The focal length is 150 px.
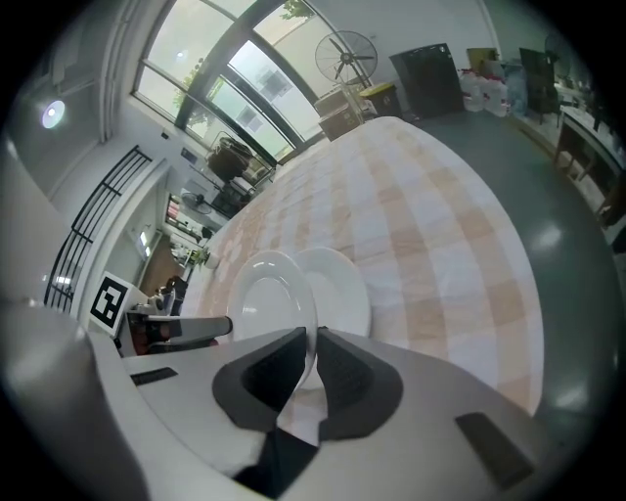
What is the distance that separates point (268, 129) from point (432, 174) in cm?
351.3

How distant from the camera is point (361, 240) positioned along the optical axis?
0.538ft

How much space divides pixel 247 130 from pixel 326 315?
12.297 ft

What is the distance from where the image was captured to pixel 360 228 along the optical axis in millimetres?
172

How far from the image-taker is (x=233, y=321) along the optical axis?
0.147 m

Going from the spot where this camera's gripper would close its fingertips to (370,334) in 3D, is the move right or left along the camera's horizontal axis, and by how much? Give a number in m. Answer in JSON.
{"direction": "right", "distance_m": 0.055}

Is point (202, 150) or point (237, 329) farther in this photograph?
point (202, 150)

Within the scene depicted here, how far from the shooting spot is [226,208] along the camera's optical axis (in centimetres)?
347.0

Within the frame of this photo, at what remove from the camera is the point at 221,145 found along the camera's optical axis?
2.222m

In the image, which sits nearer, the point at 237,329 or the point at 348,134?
the point at 237,329

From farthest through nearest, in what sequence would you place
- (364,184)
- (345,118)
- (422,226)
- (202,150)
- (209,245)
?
(202,150)
(345,118)
(209,245)
(364,184)
(422,226)

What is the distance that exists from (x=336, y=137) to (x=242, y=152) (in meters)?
1.995

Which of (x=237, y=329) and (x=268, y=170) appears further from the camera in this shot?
(x=268, y=170)

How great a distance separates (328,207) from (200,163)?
420.7 cm

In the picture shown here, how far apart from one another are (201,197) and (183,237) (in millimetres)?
3551

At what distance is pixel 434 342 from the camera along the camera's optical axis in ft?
0.263

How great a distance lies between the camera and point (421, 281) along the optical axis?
10.7 cm

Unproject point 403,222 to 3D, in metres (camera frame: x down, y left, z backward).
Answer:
(-0.032, -0.094, -0.140)

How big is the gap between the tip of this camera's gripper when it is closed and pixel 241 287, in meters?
0.087

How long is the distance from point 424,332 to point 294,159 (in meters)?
3.563

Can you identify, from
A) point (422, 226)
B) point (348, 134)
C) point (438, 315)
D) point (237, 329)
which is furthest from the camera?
point (348, 134)

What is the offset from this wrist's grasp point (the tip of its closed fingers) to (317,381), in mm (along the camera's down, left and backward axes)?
(67, -9, -5)

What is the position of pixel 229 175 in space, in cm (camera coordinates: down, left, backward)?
(-172.6, 190.5, -277.3)

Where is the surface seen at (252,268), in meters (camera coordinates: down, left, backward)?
(0.016, 0.065, -0.147)

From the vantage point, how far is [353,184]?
0.218 meters

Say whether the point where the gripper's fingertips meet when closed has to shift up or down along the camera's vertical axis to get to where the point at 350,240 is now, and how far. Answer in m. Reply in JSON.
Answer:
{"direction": "up", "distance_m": 0.068}

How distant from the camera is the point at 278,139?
2.622m
